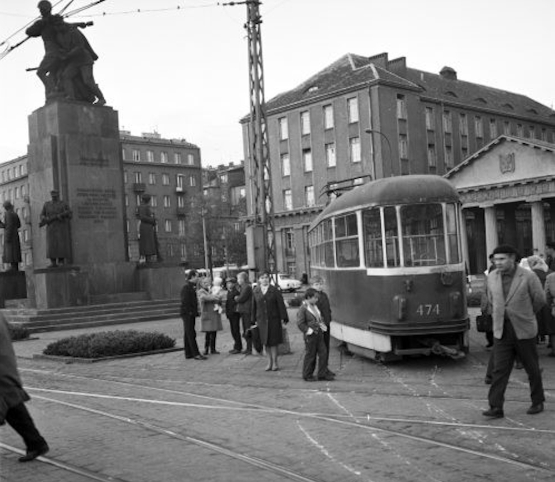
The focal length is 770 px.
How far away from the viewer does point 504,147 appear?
189 feet

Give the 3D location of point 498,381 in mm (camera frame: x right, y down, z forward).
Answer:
(2398, 1529, 8391)

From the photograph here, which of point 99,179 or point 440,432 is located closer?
point 440,432

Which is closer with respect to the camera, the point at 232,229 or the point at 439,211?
the point at 439,211

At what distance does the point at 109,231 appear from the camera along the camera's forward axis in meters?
27.2

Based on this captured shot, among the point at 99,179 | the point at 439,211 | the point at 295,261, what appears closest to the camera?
the point at 439,211

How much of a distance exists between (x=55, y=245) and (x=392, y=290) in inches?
629

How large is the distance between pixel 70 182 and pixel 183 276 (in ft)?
18.9

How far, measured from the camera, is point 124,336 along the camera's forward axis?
17.0m

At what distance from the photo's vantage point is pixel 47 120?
2727 cm

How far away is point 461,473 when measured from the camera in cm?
626

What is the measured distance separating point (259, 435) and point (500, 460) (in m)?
2.59

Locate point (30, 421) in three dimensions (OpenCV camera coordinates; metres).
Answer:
(-2.29, 1.67, 7.14)

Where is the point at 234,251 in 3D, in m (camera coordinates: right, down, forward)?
(-4.41, 1.05, 79.06)

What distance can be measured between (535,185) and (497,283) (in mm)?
50116

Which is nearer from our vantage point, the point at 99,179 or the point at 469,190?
the point at 99,179

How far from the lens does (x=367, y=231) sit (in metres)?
13.6

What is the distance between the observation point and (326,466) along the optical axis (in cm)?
668

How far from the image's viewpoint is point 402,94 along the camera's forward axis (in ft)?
210

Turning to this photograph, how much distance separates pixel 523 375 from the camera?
38.4 ft

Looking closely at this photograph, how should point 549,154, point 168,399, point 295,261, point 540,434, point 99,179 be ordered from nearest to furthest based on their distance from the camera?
point 540,434, point 168,399, point 99,179, point 549,154, point 295,261

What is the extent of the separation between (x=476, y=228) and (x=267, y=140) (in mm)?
52756

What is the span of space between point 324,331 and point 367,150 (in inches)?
2002
